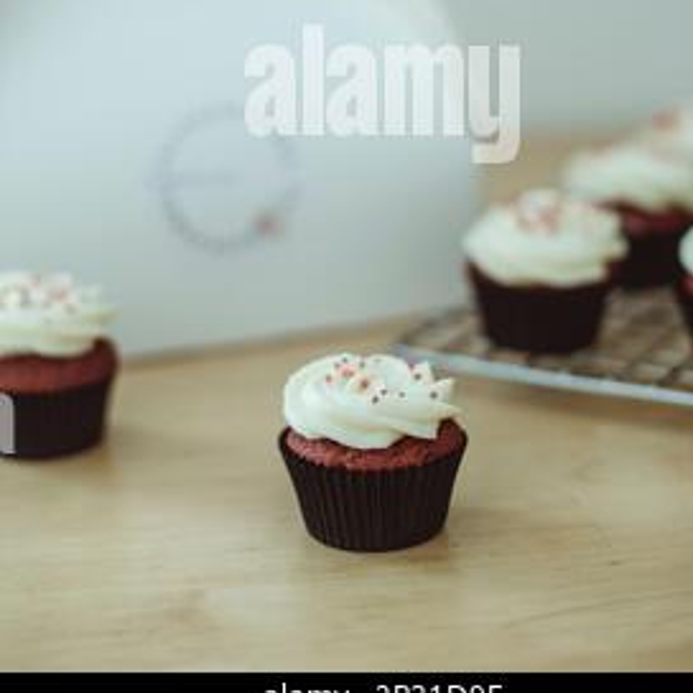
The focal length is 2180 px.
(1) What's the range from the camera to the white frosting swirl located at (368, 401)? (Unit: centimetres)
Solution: The depth is 78.8 centimetres.
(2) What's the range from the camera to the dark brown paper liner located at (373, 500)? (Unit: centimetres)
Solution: The depth is 78.4 centimetres.
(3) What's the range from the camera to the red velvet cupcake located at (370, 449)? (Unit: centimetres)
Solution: The depth is 78.9 centimetres.
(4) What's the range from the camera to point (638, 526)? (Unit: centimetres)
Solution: The depth is 80.5 centimetres.
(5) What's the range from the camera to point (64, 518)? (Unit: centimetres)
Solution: The depth is 81.6 centimetres.
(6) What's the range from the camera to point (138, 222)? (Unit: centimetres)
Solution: The depth is 95.1 centimetres.
